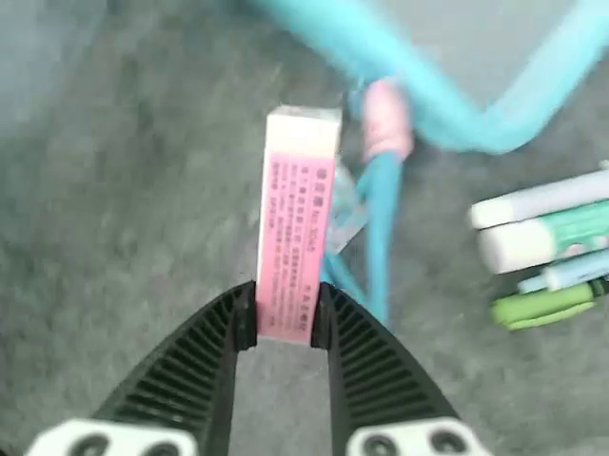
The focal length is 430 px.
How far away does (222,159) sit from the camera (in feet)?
0.58

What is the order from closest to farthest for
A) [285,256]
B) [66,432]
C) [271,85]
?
[66,432] < [285,256] < [271,85]

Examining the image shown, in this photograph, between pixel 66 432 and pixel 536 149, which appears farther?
pixel 536 149

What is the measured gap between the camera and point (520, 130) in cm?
17.8

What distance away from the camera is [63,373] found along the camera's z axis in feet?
0.62

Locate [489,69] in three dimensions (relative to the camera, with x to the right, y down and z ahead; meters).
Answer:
(0.072, -0.064, 0.175)

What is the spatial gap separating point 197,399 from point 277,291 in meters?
0.04

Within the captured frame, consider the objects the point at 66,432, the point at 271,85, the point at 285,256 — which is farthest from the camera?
the point at 271,85

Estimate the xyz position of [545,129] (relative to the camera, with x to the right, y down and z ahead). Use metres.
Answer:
(0.097, -0.041, 0.181)

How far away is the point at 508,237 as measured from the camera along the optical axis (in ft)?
0.56

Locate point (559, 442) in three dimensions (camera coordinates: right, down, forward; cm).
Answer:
(11.8, 10.2, 20.5)

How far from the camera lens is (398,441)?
7.6 cm

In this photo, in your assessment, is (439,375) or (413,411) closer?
(413,411)

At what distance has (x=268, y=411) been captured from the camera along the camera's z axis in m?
0.20

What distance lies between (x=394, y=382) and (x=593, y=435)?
176 mm

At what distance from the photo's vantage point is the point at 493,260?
18.1 cm

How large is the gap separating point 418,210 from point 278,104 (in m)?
0.07

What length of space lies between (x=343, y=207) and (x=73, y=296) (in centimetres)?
12.0

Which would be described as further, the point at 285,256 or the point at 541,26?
the point at 541,26

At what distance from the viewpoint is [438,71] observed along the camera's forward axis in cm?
17.3

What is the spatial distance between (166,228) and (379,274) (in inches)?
3.58

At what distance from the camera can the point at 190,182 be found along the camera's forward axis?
17.7 cm
